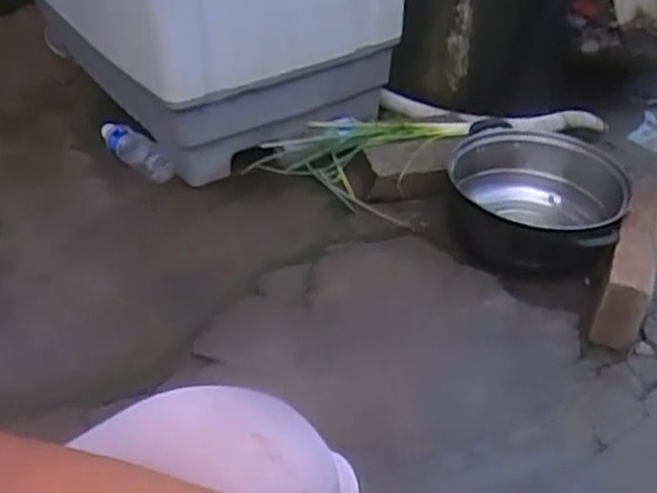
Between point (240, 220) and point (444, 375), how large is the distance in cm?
48.1

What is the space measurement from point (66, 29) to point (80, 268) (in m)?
0.690

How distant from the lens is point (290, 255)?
127.1 centimetres

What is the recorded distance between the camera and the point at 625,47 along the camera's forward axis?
1.641 m

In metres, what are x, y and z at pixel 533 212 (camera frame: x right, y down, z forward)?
(0.381, -0.064, 1.396)

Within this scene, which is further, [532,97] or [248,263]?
[532,97]

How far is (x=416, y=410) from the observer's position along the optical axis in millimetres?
978

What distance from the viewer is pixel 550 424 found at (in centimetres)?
96.6

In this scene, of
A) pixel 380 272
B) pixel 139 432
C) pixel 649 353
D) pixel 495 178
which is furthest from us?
pixel 495 178

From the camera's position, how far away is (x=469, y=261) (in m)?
1.260

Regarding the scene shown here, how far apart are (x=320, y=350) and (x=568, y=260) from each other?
43.1 cm

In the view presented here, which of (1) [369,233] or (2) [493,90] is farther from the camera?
(2) [493,90]

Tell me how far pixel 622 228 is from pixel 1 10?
5.400 feet

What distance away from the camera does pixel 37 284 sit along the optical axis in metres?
1.197

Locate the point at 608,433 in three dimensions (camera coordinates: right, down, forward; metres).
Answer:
(0.360, 0.241, 0.966)

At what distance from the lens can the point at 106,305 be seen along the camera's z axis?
46.31 inches

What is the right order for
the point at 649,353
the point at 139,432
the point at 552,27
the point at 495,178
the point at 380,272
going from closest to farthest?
the point at 139,432 → the point at 649,353 → the point at 380,272 → the point at 495,178 → the point at 552,27

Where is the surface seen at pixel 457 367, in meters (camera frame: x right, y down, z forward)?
(0.181, 0.169, 1.050)

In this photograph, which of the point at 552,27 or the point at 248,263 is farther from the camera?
the point at 552,27

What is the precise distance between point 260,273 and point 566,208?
1.923ft

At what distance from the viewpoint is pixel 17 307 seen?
3.805 feet

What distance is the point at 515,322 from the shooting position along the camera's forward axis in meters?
1.156

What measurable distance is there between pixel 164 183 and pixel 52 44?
589mm
